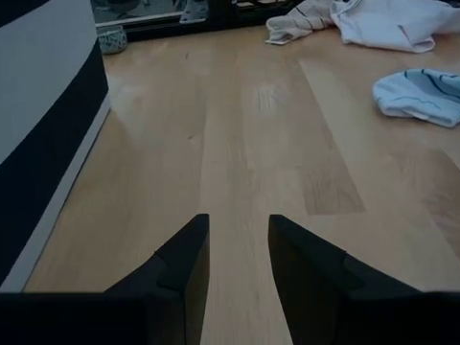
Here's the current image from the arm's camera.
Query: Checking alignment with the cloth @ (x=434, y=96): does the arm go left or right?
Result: Right
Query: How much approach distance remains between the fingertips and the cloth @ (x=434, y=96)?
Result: 21.9 centimeters
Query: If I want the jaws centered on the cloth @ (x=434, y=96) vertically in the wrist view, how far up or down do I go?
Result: Up 2.6 centimeters
